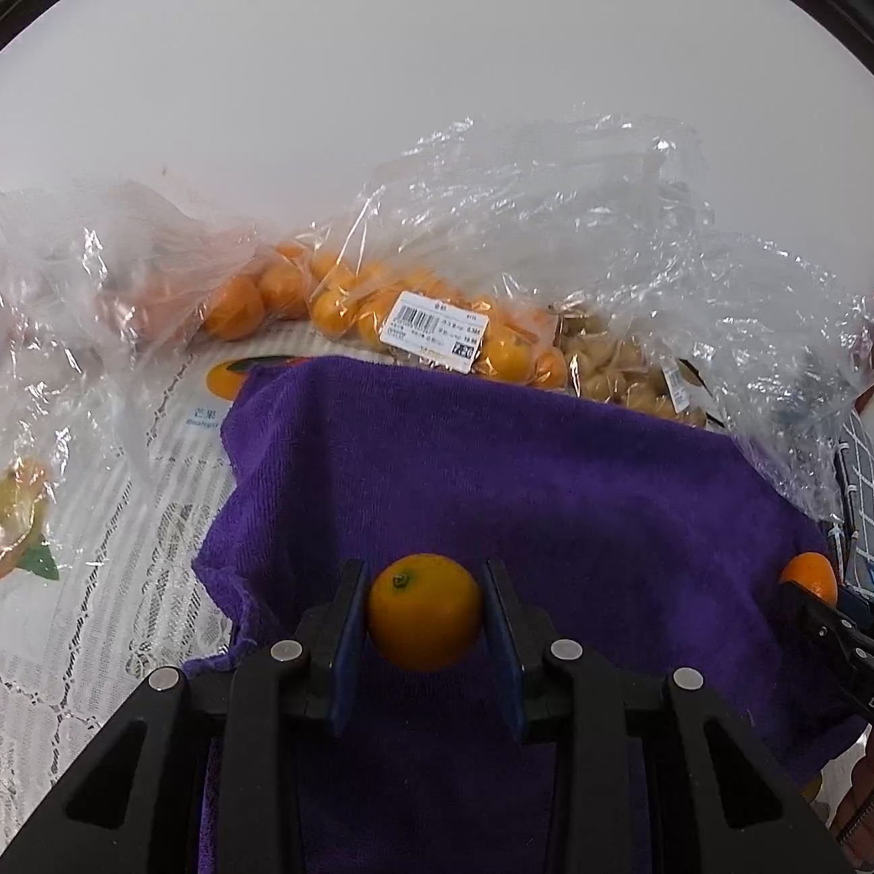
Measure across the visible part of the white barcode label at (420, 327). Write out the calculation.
True size ≈ 6.0 cm
Edges: (386, 316), (481, 347)
Apparent size = √((481 − 386)² + (347 − 316)²) = 100 px
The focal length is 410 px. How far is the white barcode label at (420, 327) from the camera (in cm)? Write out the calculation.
Distance = focal length × true size / apparent size = 410 × 6.0 / 100 = 24.6 cm
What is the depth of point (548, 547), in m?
0.173
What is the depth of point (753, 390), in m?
0.230
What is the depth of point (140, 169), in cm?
21.7
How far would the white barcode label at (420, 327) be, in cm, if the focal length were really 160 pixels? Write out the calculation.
Distance = focal length × true size / apparent size = 160 × 6.0 / 100 = 9.6 cm
